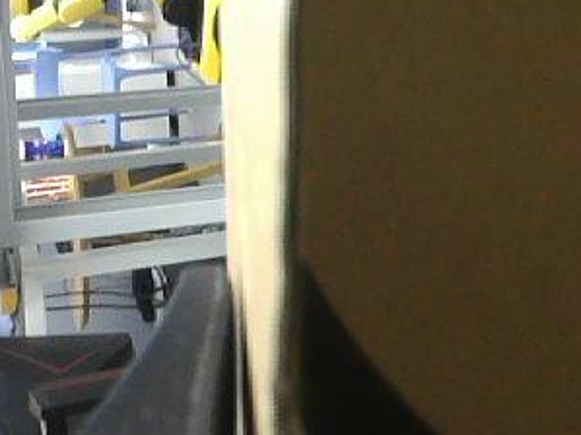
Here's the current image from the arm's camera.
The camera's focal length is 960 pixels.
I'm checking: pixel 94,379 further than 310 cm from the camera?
Nope
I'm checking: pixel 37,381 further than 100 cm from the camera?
Yep
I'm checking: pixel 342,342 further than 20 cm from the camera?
Nope
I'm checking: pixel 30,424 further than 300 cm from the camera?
Nope
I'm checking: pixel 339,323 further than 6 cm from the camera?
Yep
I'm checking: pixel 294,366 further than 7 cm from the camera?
Yep
